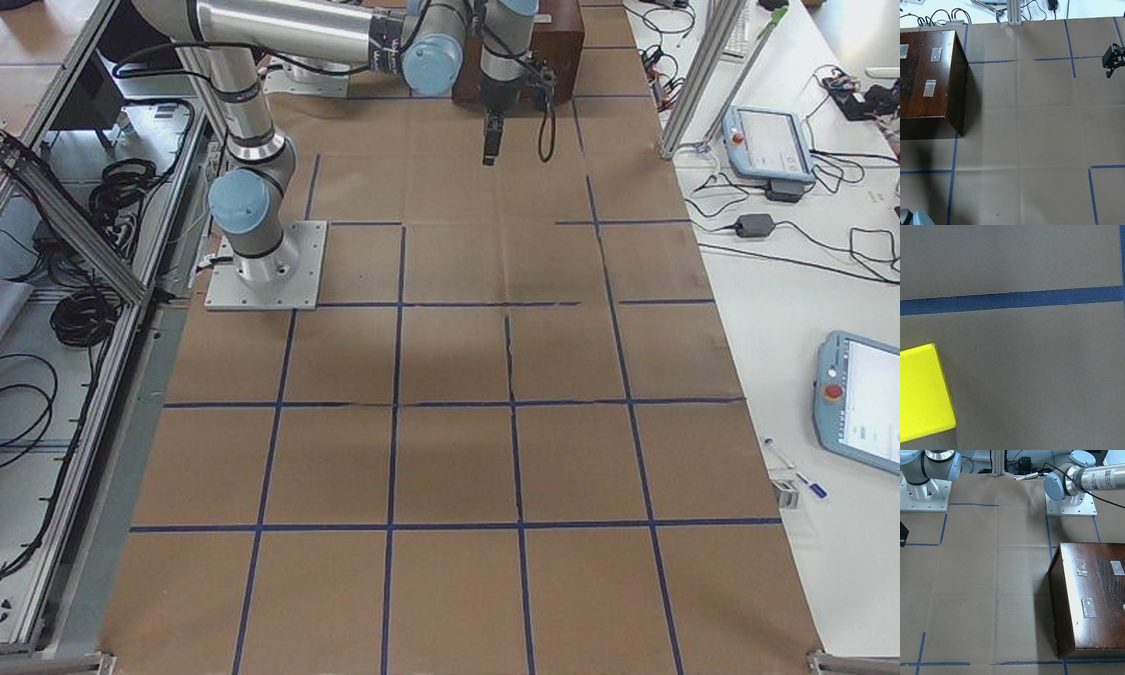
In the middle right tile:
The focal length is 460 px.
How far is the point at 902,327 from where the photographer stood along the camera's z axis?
0.964 feet

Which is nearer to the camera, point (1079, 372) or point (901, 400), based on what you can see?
point (901, 400)

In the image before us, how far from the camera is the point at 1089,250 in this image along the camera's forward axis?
1.025 ft

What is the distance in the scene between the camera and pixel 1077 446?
310mm

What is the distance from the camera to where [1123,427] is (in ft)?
1.031

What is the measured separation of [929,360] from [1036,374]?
8.8 cm

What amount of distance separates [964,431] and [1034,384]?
0.184 ft

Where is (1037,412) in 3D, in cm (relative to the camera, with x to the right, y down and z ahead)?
(1.6, 5.0, 30.6)

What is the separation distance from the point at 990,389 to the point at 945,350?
0.039 m

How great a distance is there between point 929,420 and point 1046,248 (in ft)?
0.458

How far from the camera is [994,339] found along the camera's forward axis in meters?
0.303

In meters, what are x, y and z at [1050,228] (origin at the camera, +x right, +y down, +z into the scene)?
(0.024, -0.072, 0.309)

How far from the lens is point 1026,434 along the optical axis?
0.305 metres

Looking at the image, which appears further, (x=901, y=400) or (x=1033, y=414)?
(x=1033, y=414)

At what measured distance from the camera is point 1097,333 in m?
0.312

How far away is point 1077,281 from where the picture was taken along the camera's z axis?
31.1cm

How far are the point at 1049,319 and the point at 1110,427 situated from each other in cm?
8.3

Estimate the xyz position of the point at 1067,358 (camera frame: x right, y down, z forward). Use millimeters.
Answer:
(36, 14, 309)

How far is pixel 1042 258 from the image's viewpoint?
0.308m

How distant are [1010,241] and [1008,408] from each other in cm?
11.1
